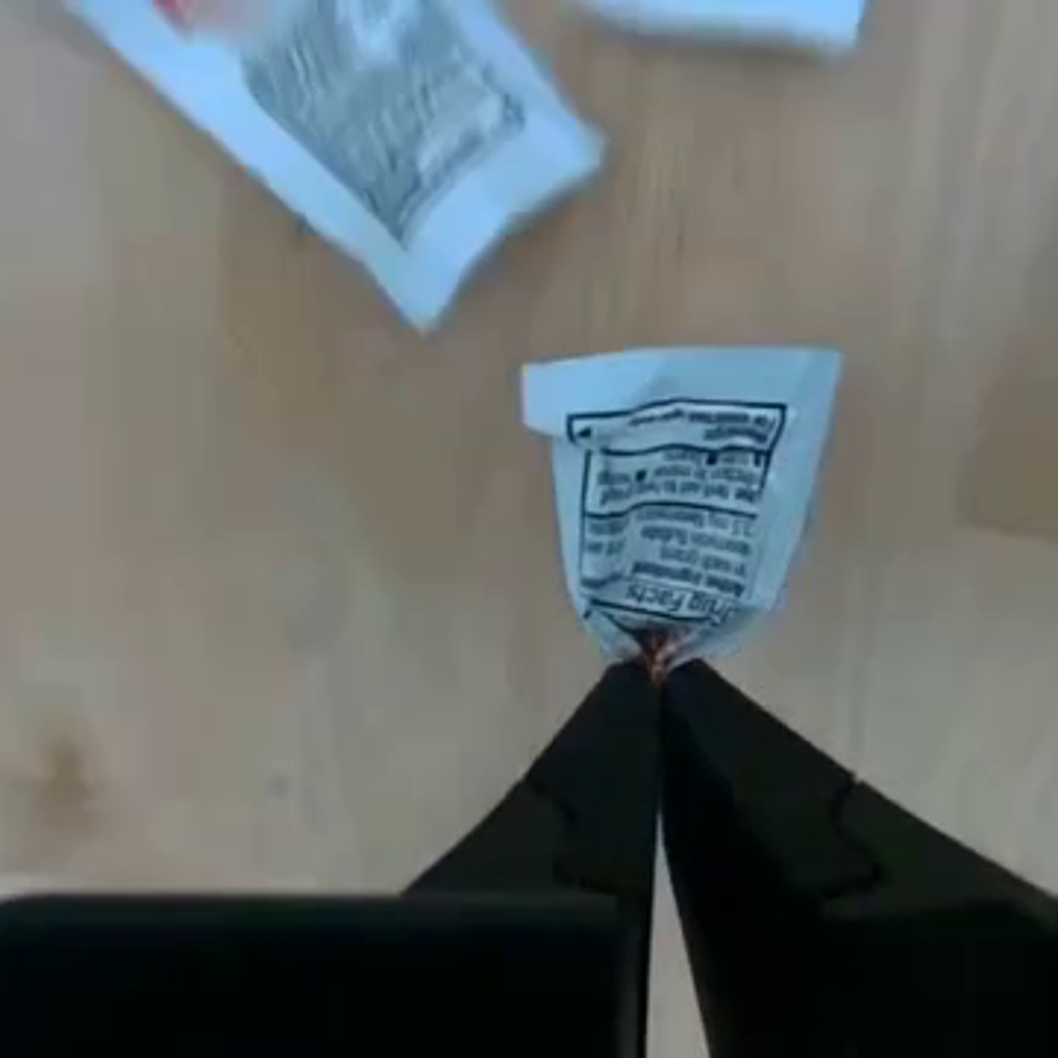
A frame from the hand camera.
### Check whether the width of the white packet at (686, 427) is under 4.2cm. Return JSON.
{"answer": true}

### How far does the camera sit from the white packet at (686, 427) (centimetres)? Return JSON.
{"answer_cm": 9.9}

